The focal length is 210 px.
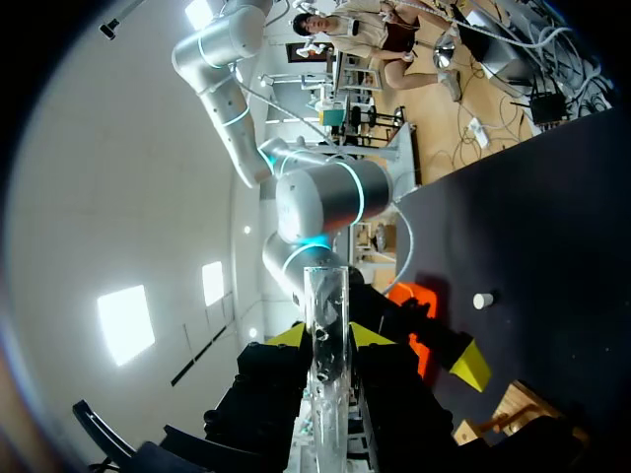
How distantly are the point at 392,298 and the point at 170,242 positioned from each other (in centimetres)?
236.3

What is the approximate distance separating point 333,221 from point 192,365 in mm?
2884

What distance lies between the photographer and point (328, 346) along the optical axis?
11.7 cm

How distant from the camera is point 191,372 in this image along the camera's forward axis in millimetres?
1905

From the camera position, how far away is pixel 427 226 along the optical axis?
1.469ft

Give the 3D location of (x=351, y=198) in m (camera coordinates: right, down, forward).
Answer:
(0.034, -0.065, 0.275)

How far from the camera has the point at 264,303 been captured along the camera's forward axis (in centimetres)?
527.9

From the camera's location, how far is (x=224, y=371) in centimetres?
281.3

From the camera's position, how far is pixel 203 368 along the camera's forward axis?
2.209m

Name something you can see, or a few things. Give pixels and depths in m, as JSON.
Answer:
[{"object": "test tube", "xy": [325, 296], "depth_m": 0.120}]

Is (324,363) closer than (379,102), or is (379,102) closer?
(324,363)

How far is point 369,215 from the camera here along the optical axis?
308 mm

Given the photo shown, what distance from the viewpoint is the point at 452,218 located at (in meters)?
0.347

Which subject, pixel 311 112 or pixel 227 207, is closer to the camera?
pixel 227 207

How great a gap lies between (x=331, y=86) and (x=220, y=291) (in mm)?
4835

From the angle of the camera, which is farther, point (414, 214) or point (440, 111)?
point (440, 111)

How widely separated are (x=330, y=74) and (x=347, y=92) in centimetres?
98.1

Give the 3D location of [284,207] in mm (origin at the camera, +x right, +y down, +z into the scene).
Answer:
(-57, -54, 279)
